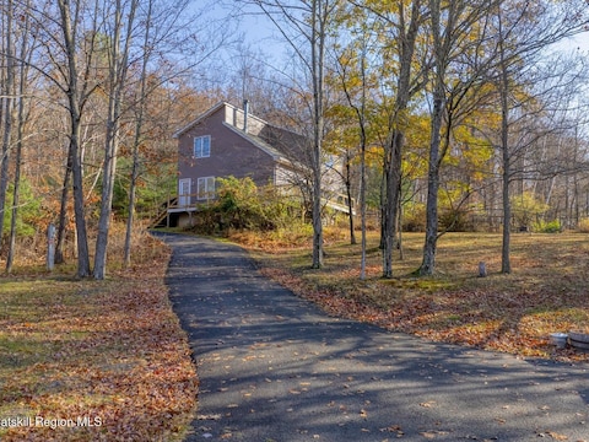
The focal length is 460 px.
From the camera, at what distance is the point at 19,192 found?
55.0 feet

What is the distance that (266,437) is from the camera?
4.45m

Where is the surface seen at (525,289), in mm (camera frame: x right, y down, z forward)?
(5932, 1746, 11812)

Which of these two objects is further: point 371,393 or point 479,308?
point 479,308

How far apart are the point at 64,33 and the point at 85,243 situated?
602 cm

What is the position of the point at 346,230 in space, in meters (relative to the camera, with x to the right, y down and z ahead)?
(3.03, 0.53, 26.84)

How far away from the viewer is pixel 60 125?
2687cm

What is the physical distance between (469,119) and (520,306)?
7.62 m

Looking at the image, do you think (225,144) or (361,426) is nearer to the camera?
(361,426)

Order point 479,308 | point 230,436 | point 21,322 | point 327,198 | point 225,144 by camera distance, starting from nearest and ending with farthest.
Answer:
1. point 230,436
2. point 21,322
3. point 479,308
4. point 327,198
5. point 225,144

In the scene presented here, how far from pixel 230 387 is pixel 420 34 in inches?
512

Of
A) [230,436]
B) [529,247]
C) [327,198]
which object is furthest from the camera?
[327,198]

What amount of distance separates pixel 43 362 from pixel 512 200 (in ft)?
83.6

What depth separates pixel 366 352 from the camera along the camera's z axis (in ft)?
24.9

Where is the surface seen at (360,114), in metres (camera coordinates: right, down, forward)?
(2.12, -3.42, 14.93)

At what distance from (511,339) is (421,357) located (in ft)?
8.00

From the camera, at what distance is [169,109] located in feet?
61.6

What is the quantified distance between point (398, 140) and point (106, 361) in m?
11.2

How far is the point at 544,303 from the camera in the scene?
35.1 feet

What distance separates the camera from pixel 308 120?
20.9 m

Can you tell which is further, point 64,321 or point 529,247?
point 529,247

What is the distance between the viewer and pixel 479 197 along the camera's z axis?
34473 millimetres

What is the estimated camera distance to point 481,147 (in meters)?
15.7
